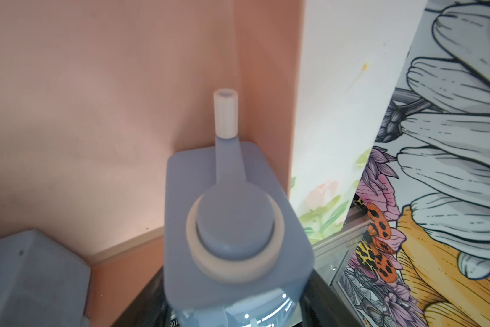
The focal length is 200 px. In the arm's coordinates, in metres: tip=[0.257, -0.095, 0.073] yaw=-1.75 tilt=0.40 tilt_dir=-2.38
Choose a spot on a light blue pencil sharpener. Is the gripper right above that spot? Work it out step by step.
Light blue pencil sharpener: at (239, 256)
Going straight down, the gripper lands at: (209, 177)
Gap right in the image ≈ -0.003 m
Gap up in the image ≈ 0.038 m (as if seen from straight overhead; perspective puts the point's pixel below the landing spot)
Image right, in the arm's axes = (cos(yaw), sin(yaw)) = (cos(-1.75), sin(-1.75)) = (-0.178, -0.984)
Image up, in the arm's axes = (-sin(yaw), cos(yaw)) = (0.984, -0.178)
Move = gap right * image right + gap up * image up = -0.003 * (-0.178, -0.984) + 0.038 * (0.984, -0.178) = (0.038, -0.004) m
Target = tip + move = (0.257, -0.095) + (0.038, -0.004) = (0.295, -0.099) m
Length of the move = sqrt(0.038^2 + (-0.004)^2) = 0.038 m
Lined up (within 0.02 m)? 0.038 >= 0.02, so no
